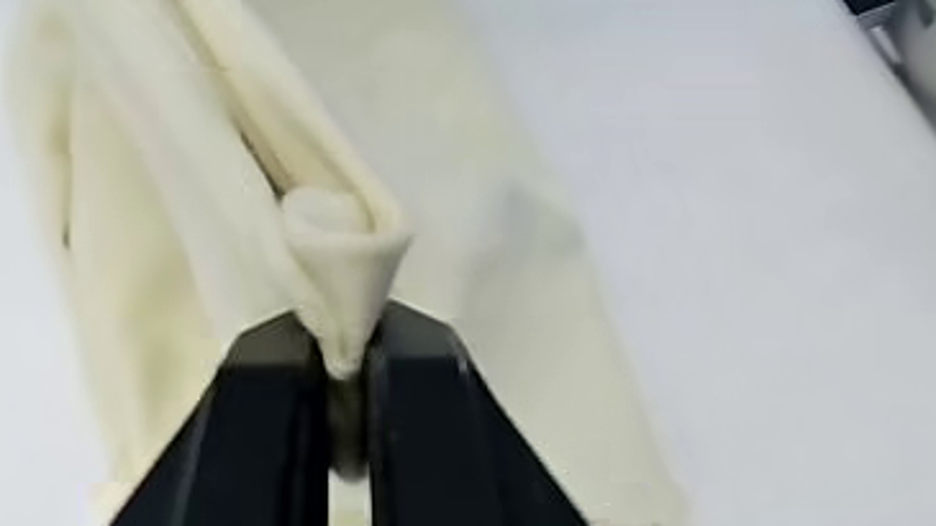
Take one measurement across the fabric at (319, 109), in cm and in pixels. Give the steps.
Physical size ≈ 15.1 cm
Endpoints: (35, 179), (483, 70)
Apparent size = √((483 − 35)² + (179 − 70)²) = 461 px
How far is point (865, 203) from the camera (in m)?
0.240
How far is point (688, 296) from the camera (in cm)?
22.0
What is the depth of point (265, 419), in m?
0.070
